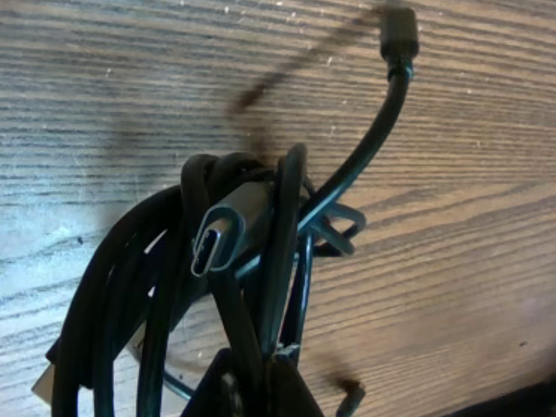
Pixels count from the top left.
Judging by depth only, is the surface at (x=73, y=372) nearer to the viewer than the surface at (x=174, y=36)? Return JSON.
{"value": true}
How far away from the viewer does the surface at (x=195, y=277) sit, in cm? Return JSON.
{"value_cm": 10.8}
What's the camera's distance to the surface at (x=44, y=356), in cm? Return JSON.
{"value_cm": 18.4}
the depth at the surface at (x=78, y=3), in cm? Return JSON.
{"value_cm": 12.5}
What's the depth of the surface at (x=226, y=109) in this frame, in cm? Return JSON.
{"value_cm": 16.0}
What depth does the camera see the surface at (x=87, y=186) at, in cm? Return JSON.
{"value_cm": 15.4}
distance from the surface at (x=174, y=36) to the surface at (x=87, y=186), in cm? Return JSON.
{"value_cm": 5.5}
